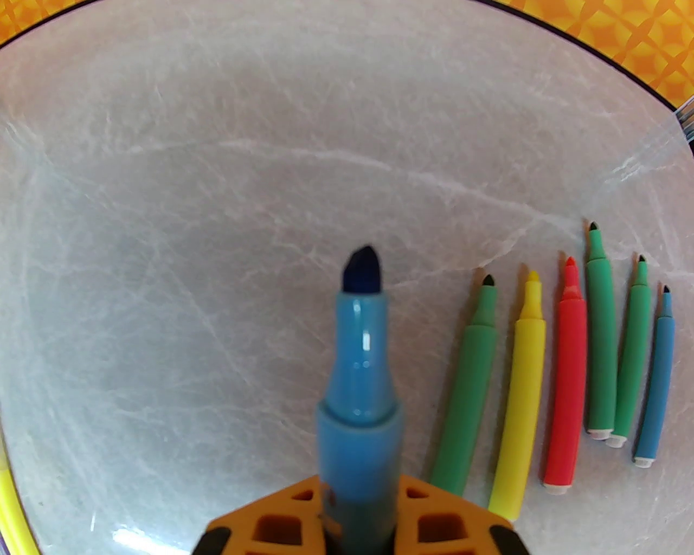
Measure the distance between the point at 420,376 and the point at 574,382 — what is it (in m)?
0.078

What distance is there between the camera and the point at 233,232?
15.6 cm

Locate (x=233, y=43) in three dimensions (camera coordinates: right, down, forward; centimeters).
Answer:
(-7.9, -17.1, 18.5)

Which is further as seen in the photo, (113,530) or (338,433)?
(113,530)

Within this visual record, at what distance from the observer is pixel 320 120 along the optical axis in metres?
0.175

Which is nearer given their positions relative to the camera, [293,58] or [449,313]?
[449,313]

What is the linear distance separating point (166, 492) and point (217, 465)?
1.19 inches

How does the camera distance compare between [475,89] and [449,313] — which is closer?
[449,313]

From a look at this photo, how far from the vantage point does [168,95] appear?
0.170 meters

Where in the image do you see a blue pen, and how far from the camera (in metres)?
(360, 380), 0.051 metres

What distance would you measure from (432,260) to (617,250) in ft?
0.442

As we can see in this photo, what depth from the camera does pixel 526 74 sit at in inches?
8.29

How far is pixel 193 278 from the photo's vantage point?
0.490 feet

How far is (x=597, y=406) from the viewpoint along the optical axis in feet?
0.489

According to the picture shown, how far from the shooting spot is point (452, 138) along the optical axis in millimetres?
183

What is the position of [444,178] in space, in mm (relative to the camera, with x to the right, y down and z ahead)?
(47, -62, 175)

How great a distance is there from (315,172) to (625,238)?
20.2cm

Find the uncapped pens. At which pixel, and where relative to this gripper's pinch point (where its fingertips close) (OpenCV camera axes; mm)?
[570,375], offset (103, -12, 59)

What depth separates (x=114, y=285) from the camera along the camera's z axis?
0.144 metres
